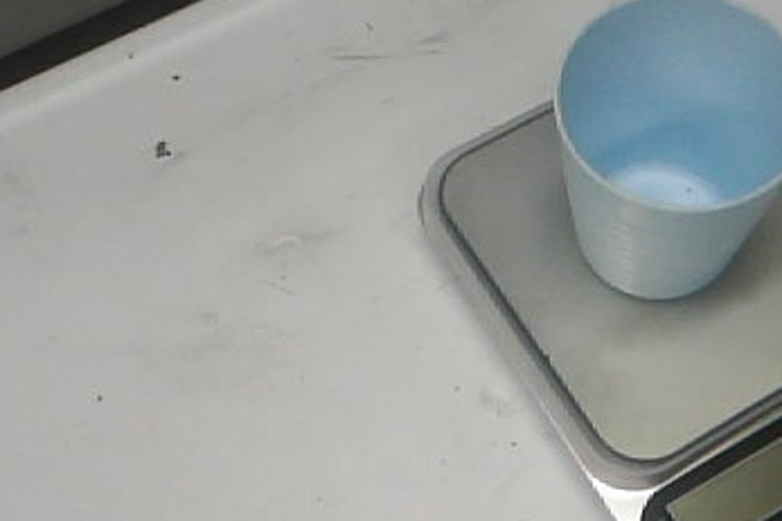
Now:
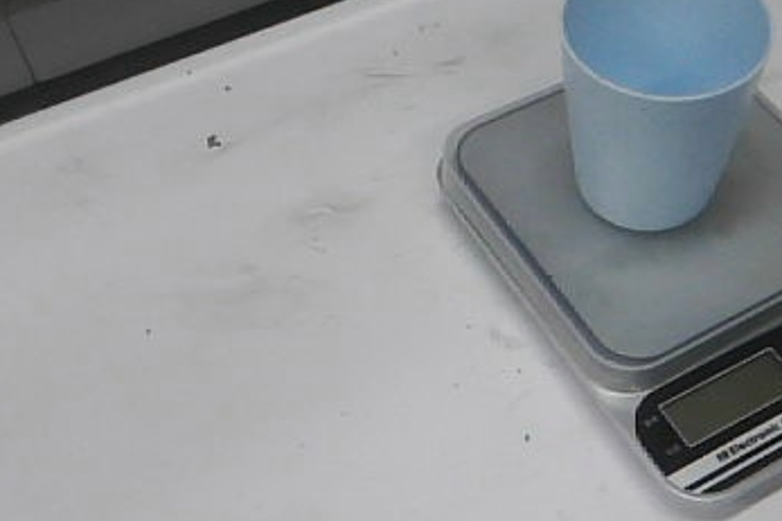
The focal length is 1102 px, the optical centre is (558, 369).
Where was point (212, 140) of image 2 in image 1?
[162, 148]
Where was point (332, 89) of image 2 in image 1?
[297, 76]
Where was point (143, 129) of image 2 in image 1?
[81, 133]
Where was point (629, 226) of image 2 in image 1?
[637, 293]
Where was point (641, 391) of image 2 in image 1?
[648, 488]
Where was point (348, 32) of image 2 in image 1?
out of view
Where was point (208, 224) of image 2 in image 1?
[161, 259]
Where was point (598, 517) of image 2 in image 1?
out of view
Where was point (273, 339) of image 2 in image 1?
[239, 407]
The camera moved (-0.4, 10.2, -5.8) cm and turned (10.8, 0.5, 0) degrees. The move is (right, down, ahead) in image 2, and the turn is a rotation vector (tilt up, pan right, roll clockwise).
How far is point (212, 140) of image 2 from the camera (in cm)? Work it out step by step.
Same point in image 1: (162, 148)
Lens distortion: small
With the camera's turn undone = (162, 148) rotated by (-10.8, -0.5, 0) degrees = (159, 358)
Disparity in y = 358 - 140 = 218 px
Pixels from centre = 358 - 369 = -11 px
Depth = (focal length * move down - pixels from centre * move ahead) / disparity = (1102 * 10.2 - (-11) * (-5.8)) / 218 = (11240.4 - 63.8) / 218 = 11176.6 / 218 = 51.3 cm
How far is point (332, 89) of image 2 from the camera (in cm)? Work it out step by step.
Same point in image 1: (297, 76)
Lens distortion: small
With the camera's turn undone = (297, 76) rotated by (-10.8, -0.5, 0) degrees = (295, 290)
Disparity in y = 290 - 89 = 201 px
Pixels from centre = 290 - 369 = -79 px
Depth = (focal length * move down - pixels from centre * move ahead) / disparity = (1102 * 10.2 - (-79) * (-5.8)) / 201 = (11240.4 - 458.2) / 201 = 10782.2 / 201 = 53.6 cm
